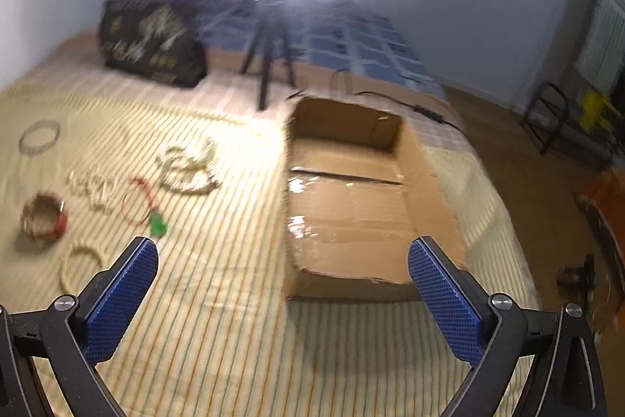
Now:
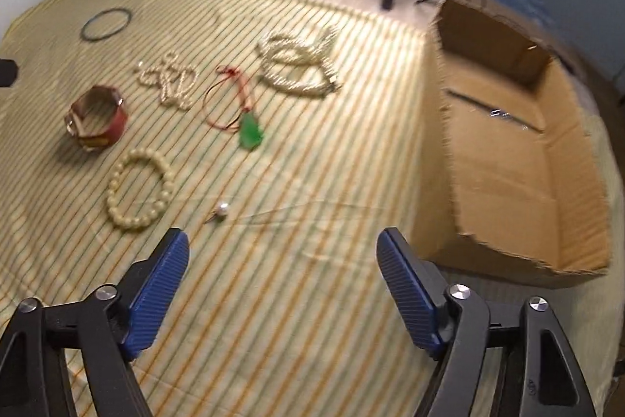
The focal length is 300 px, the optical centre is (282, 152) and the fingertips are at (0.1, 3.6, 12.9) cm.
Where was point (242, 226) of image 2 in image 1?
[161, 289]
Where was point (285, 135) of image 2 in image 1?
[182, 224]
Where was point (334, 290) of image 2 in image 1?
[231, 326]
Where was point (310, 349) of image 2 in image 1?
[224, 368]
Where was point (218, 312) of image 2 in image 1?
[153, 350]
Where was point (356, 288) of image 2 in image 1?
[247, 322]
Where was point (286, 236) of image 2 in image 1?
[191, 293]
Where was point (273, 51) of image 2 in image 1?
[169, 161]
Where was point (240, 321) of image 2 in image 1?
[169, 354]
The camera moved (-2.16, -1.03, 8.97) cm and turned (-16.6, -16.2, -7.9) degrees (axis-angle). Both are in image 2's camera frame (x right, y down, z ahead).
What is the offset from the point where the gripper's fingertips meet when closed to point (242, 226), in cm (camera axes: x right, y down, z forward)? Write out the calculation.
In image 1: (161, 289)
Lens distortion: too large to triangulate
Estimated depth ≈ 18.7 cm
Right of the camera ≈ -2.6 cm
Down from the camera ≈ 4.8 cm
From the fingertips = (right, down, depth) − fingertips = (-2.6, 4.8, 18.7) − (0.1, 3.6, 12.9) = (-2.7, 1.2, 5.8) cm
Between the fingers? no
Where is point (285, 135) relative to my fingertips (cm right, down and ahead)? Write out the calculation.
In image 1: (182, 224)
Lens distortion: too large to triangulate
Estimated depth ≈ 22.4 cm
Right of the camera = (x − centre x) × depth / focal length = (285 − 282) × 22.4 / 300 = 0.2 cm
Down from the camera = (y − centre y) × depth / focal length = (135 − 152) × 22.4 / 300 = -1.3 cm
From the fingertips = (right, down, depth) − fingertips = (0.2, -1.3, 22.4) − (0.1, 3.6, 12.9) = (0.1, -4.9, 9.5) cm
Between the fingers? no
